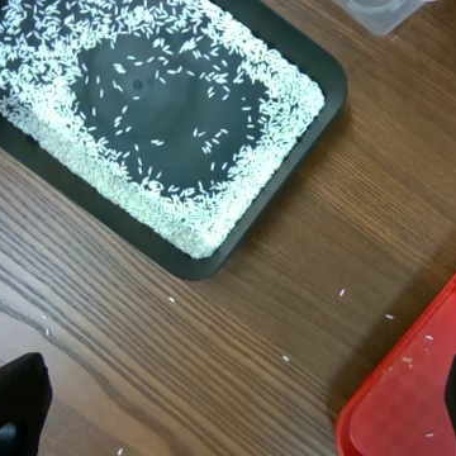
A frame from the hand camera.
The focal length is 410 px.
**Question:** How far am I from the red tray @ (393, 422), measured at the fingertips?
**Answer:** The gap is 12.1 inches.

